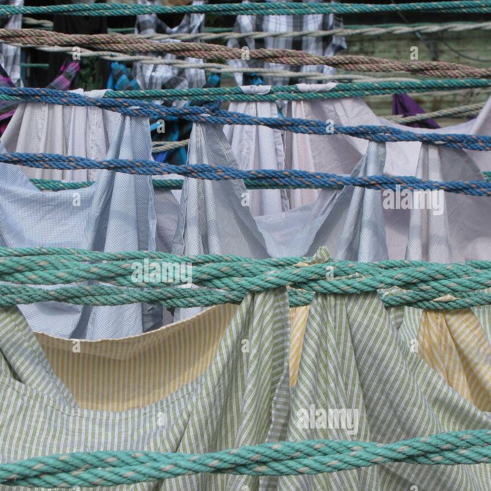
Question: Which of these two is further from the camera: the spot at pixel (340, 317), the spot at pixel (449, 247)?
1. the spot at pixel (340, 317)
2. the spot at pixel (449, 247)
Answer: 2

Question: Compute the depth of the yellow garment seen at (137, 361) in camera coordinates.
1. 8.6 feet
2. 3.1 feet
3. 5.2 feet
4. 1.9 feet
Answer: 3

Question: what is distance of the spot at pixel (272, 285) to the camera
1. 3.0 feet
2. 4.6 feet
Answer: 2

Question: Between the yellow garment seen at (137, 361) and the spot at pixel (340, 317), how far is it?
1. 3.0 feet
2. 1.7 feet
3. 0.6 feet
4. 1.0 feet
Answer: 4

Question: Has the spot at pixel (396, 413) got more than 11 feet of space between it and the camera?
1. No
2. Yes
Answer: 1

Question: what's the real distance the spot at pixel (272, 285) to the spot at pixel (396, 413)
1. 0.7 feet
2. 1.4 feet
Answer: 1

